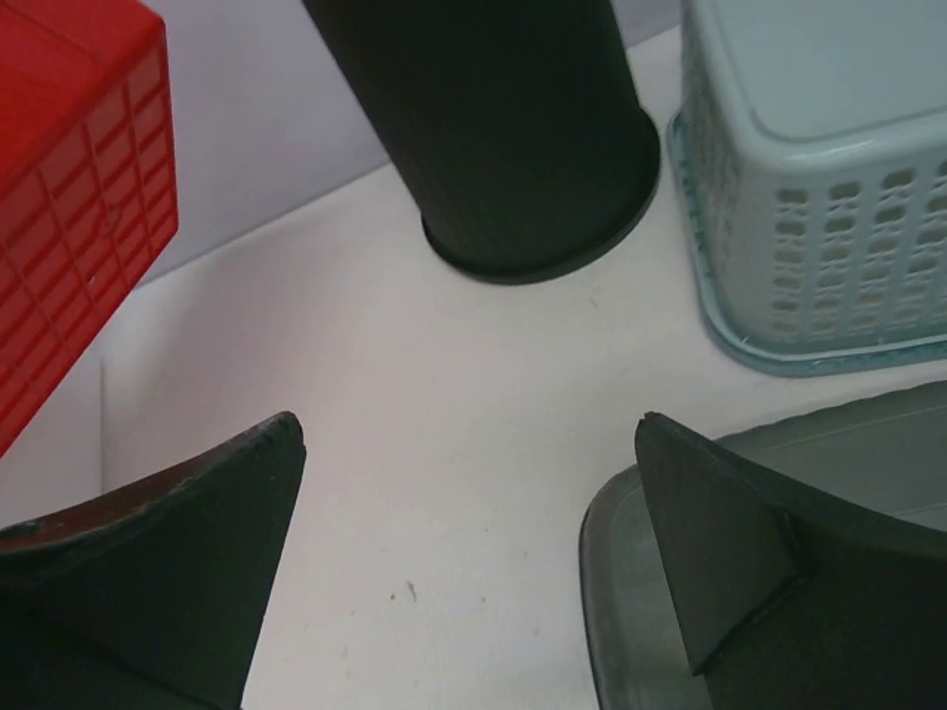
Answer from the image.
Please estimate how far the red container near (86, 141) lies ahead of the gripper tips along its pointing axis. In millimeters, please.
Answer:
226 millimeters.
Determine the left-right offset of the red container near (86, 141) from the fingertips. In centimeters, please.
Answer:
22.5 centimeters to the left.
